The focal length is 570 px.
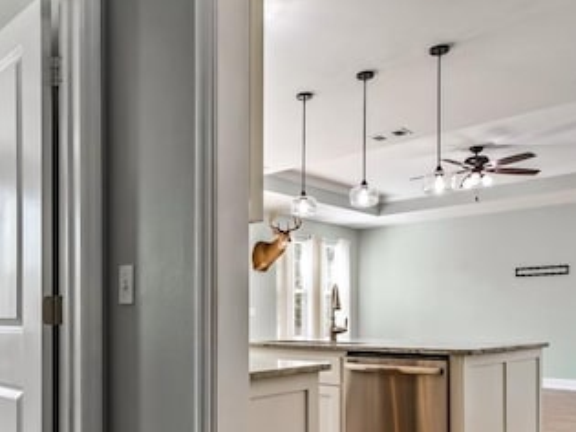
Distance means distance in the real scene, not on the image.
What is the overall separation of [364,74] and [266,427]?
10.8 feet

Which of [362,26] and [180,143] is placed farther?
[362,26]

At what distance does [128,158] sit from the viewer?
68.0 inches

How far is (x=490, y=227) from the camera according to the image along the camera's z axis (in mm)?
9774

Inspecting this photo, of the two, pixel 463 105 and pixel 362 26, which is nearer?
pixel 362 26

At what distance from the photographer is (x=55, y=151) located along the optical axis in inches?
71.8

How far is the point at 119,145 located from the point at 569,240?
8595 mm

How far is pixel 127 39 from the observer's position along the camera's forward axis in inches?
70.6

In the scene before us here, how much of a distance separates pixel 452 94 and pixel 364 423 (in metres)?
2.95

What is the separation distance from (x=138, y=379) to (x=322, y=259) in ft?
27.2

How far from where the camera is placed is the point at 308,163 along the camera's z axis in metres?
7.23

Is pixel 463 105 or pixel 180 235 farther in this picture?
pixel 463 105

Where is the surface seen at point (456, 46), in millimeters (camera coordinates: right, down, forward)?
(1078, -1078, 4176)

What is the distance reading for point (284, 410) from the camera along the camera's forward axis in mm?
1944

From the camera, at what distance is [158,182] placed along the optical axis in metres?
1.63

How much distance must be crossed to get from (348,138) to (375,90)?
4.14 ft

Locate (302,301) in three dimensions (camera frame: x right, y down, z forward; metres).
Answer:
(0.22, 1.41, 9.39)

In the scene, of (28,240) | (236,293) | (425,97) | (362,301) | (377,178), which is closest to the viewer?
(236,293)

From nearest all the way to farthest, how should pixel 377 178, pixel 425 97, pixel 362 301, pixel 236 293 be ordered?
pixel 236 293
pixel 425 97
pixel 377 178
pixel 362 301

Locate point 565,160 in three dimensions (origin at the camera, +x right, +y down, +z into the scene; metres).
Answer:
(3.34, -0.61, 7.68)

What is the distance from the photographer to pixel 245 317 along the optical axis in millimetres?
1512

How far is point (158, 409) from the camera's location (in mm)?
1526

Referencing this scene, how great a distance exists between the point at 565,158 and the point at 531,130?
144 cm
